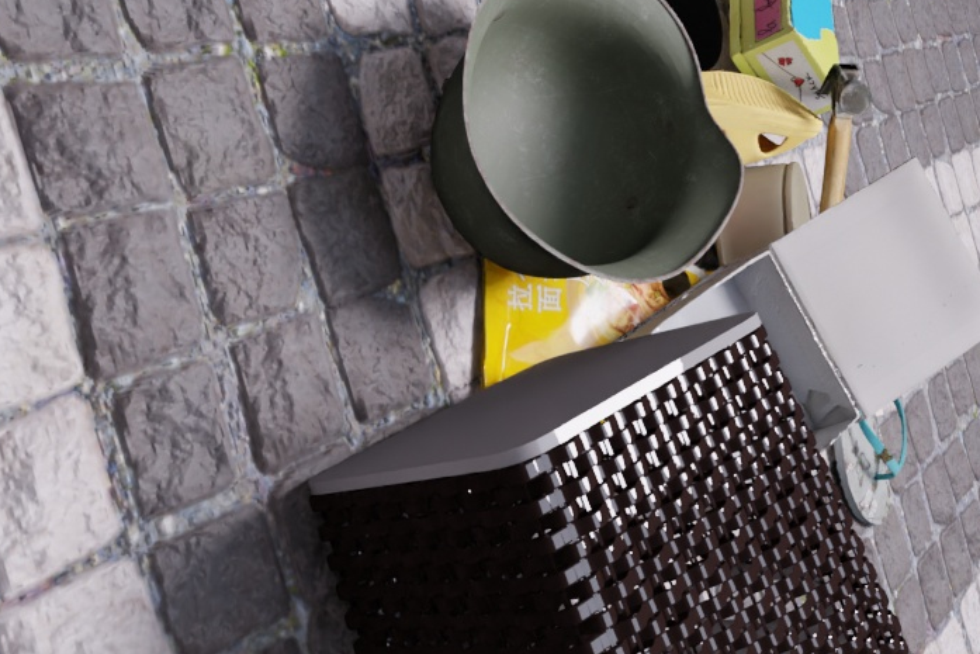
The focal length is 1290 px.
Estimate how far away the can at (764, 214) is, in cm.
122.9
